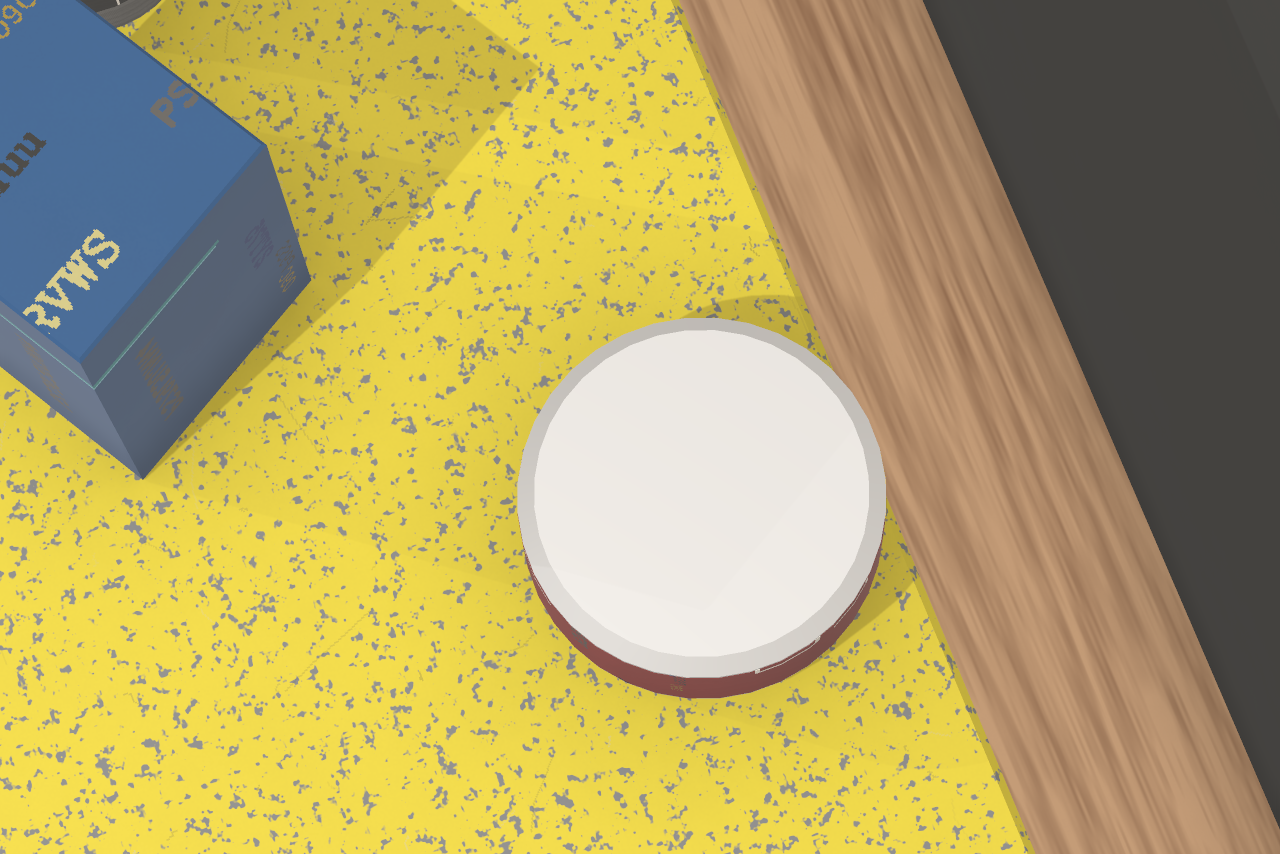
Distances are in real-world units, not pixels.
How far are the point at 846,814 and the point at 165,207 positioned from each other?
21.9 cm

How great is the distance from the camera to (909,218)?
203.5 cm

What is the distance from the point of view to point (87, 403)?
1106 millimetres

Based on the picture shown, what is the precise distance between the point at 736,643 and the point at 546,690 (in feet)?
0.187

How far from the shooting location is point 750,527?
1119 millimetres

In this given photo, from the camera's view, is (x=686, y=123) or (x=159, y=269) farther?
(x=686, y=123)

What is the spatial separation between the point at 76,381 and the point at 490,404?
0.119 m

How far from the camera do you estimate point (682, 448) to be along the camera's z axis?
112.4 centimetres

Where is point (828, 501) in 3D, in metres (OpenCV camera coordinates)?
(0.043, 0.017, 1.120)

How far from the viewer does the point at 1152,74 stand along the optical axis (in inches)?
64.69

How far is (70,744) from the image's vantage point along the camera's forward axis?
1147 mm

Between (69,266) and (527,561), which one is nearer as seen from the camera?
(69,266)

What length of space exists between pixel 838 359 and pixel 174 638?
89.4cm

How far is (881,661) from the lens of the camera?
114.7 cm

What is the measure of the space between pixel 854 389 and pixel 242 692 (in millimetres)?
892

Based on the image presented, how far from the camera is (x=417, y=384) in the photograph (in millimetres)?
1165

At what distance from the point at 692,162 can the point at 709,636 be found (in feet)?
0.420

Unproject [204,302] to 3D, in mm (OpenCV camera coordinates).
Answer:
(-98, -28, 1104)

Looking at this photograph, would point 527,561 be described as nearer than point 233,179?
No

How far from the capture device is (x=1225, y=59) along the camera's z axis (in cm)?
152.3

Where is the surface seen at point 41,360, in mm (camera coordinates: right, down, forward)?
(-134, -15, 1097)
